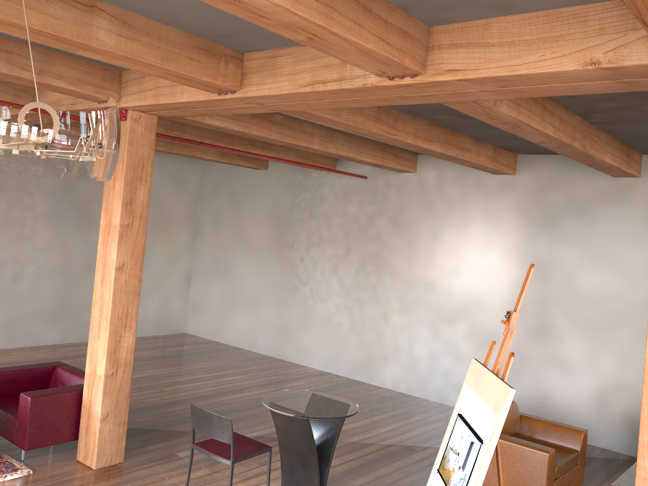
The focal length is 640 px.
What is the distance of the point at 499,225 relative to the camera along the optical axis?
8452mm

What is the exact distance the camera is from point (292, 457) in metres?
4.85

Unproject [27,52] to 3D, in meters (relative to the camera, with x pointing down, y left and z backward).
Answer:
(-1.42, 2.22, -4.70)

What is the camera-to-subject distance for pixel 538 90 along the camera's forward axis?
3.52 metres

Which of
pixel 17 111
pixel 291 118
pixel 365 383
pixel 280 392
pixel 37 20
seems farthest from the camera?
pixel 365 383

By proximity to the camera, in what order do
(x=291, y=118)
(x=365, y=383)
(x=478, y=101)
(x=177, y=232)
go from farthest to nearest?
(x=177, y=232) → (x=365, y=383) → (x=291, y=118) → (x=478, y=101)

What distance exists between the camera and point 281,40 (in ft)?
13.3

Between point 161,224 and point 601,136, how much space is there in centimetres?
777

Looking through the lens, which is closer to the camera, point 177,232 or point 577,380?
point 577,380

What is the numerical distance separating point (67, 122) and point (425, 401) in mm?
7934

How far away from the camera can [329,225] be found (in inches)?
401

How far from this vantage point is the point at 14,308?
9580mm

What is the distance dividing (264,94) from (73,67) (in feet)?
5.81

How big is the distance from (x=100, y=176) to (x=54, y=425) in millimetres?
4434

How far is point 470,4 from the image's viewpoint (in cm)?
313

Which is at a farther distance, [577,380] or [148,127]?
[577,380]

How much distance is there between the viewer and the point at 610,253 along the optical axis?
25.0ft

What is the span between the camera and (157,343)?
1103cm

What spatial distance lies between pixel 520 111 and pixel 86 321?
8263mm

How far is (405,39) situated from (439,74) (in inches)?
11.3

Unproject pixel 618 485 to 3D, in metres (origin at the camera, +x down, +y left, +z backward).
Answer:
(1.76, -2.14, -4.84)

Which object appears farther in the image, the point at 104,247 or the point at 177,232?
the point at 177,232

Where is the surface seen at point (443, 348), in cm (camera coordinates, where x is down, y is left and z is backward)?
(143, -162, -890)
